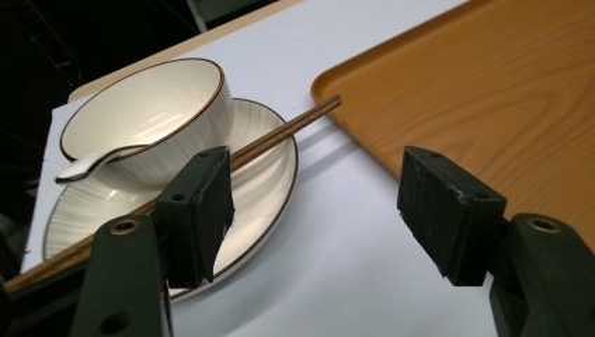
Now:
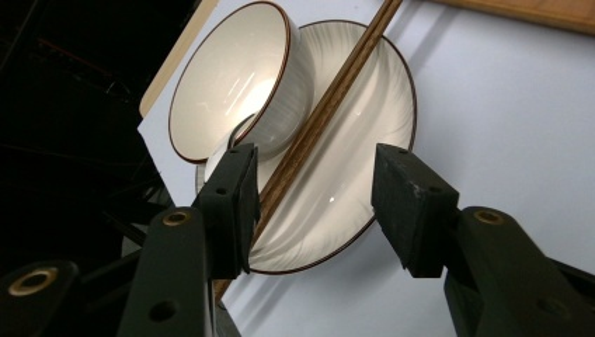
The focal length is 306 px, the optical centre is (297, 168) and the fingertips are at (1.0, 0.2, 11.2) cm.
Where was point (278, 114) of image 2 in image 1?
[170, 152]
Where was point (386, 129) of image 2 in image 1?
[262, 212]
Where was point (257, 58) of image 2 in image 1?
[189, 104]
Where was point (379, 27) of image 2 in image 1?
[292, 128]
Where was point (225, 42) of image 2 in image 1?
[166, 79]
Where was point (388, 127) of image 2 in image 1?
[264, 210]
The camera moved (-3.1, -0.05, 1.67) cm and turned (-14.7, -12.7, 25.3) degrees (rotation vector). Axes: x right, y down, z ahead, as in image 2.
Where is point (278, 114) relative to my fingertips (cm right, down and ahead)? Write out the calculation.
Same point in image 1: (170, 152)
Lens distortion: small
Corrected for the turn = (170, 152) rotated by (14.7, 12.7, -25.3) degrees = (228, 117)
Disparity in x = 228 - 278 = -50 px
Pixels from centre = 228 - 297 = -69 px
Depth = (focal length · move right - pixels from centre · move ahead) / disparity = (306 · (-3.1) - (-69) · 1.67) / (-50) = (-948.6 - (-115.23)) / (-50) = -833.37 / (-50) = 16.7 cm
Right of the camera = (x - centre x) · depth / focal length = (278 - 297) · 16.7 / 306 = -1.0 cm
Down from the camera = (y - centre y) · depth / focal length = (114 - 168) · 16.7 / 306 = -2.9 cm
From the fingertips = (right, down, depth) - fingertips = (-1.0, -2.9, 16.7) - (1.0, 0.2, 11.2) = (-2.0, -3.1, 5.5) cm
Would the fingertips close on that exact spot? no
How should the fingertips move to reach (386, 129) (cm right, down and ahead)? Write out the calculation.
Same point in image 1: (262, 212)
Lens distortion: small
Corrected for the turn = (262, 212) rotated by (14.7, 12.7, -25.3) degrees = (333, 131)
Disparity in x = 333 - 386 = -53 px
Pixels from centre = 333 - 297 = 36 px
Depth = (focal length · move right - pixels from centre · move ahead) / disparity = (306 · (-3.1) - 36 · 1.67) / (-53) = (-948.6 - 60.12) / (-53) = -1008.72 / (-53) = 19.0 cm
Right of the camera = (x - centre x) · depth / focal length = (386 - 297) · 19.0 / 306 = 5.5 cm
Down from the camera = (y - centre y) · depth / focal length = (129 - 168) · 19.0 / 306 = -2.4 cm
From the fingertips = (right, down, depth) - fingertips = (5.5, -2.4, 19.0) - (1.0, 0.2, 11.2) = (4.5, -2.6, 7.8) cm
Would the fingertips close on that exact spot? no
